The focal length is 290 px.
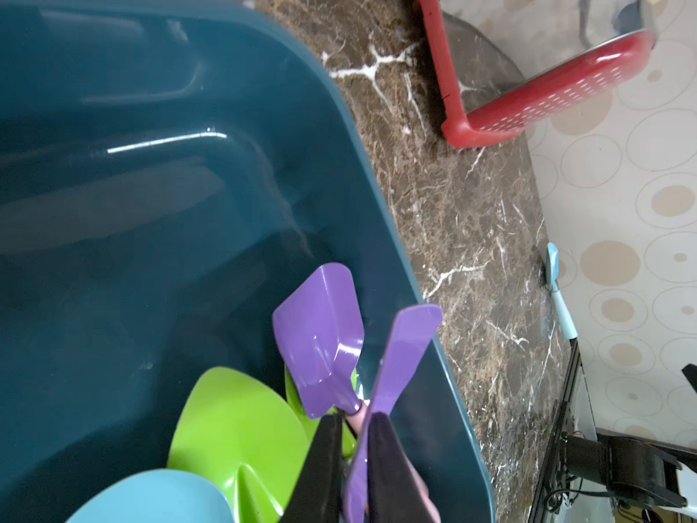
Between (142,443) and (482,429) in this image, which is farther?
(482,429)

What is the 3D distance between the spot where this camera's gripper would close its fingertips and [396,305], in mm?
102

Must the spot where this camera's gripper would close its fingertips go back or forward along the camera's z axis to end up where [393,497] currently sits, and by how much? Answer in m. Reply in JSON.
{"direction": "back", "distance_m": 0.034}

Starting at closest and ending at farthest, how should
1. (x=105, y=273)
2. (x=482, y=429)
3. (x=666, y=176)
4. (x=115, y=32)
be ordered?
(x=115, y=32), (x=105, y=273), (x=482, y=429), (x=666, y=176)

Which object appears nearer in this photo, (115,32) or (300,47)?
(115,32)

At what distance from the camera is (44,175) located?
124mm

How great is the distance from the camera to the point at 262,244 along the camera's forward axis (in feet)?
0.62

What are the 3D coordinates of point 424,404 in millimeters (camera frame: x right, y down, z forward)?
(56, 98, 214)

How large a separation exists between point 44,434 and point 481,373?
402 mm

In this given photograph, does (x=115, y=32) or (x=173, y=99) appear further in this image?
(x=173, y=99)

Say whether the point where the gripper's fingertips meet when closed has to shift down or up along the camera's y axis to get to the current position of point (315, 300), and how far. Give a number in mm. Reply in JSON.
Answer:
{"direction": "up", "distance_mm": 28}

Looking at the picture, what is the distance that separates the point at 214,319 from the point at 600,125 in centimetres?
80.2

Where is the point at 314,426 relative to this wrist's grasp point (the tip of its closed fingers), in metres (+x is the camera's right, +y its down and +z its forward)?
(-0.023, 0.048, 0.092)

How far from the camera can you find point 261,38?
129mm

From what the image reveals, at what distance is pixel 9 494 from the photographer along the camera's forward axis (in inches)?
4.34

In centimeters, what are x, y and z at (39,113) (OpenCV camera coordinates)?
(-12.3, -5.6, 11.9)

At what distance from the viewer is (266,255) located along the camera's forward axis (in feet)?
0.62

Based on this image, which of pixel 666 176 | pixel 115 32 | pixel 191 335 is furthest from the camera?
pixel 666 176

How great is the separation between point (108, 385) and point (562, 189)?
85.0cm

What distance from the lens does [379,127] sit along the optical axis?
289mm

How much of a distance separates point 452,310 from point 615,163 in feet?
1.86

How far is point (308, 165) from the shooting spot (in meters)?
0.18

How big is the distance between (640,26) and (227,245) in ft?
1.25

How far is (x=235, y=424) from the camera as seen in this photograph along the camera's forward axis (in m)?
0.15

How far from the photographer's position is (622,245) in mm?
643

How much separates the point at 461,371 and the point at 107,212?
0.35m

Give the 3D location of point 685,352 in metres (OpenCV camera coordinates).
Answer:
(0.748, 0.189, 0.634)
